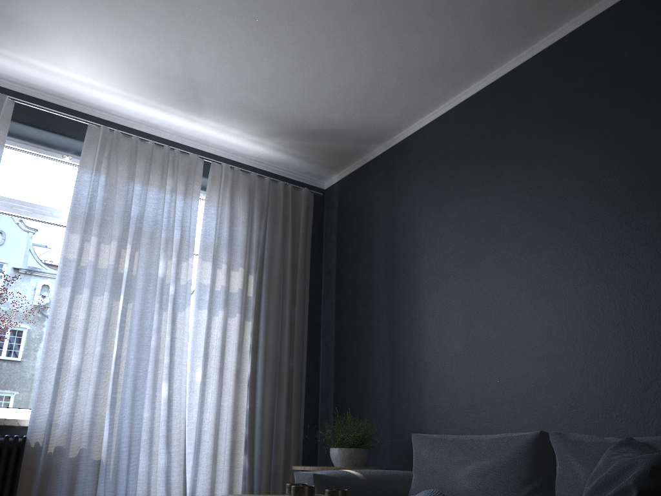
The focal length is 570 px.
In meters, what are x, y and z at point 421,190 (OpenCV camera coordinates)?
(0.64, -0.47, 4.03)

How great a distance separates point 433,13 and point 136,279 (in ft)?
8.08

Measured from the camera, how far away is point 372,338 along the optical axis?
4.15 meters

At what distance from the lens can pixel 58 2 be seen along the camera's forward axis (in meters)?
3.16

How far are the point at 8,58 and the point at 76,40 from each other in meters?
0.53

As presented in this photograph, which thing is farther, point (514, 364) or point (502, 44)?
point (502, 44)

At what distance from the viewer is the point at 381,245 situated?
169 inches

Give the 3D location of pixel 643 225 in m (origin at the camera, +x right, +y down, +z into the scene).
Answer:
(1.45, -0.14, 2.64)

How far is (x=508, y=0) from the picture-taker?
3.08 m

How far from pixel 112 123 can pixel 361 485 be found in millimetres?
3036

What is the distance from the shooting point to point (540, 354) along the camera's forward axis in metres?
2.96

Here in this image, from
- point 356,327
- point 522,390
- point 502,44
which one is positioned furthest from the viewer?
point 356,327

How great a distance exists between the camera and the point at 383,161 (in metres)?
4.50

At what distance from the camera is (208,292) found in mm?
4065

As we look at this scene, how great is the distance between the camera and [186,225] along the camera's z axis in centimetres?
406

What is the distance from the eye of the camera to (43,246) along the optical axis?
390cm

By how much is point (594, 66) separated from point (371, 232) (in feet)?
6.38

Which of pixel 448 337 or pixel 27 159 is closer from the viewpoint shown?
pixel 448 337

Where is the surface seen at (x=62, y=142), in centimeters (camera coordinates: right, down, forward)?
(-188, -81, 403)

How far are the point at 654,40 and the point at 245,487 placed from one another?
11.6ft

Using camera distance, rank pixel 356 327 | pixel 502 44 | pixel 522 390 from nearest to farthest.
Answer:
1. pixel 522 390
2. pixel 502 44
3. pixel 356 327

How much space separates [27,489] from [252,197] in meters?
2.41
